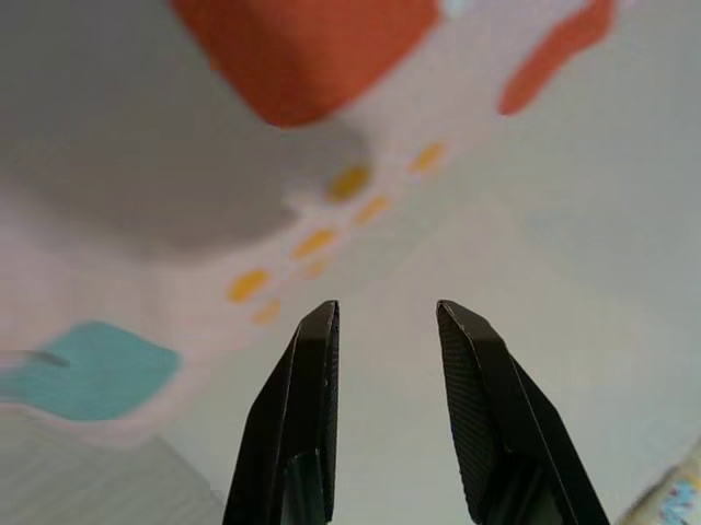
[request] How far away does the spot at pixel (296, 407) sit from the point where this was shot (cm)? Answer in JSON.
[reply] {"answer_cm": 7.4}
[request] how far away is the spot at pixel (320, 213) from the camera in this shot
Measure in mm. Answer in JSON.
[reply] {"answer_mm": 157}
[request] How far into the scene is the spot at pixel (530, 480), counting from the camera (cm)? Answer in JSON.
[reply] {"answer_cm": 6.8}
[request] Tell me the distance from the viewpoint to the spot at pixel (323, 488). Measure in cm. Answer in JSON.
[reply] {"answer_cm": 7.2}
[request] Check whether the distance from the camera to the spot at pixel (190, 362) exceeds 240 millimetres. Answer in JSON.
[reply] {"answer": false}
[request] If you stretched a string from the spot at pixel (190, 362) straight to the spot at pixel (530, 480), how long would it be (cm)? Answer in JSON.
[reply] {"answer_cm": 12.2}
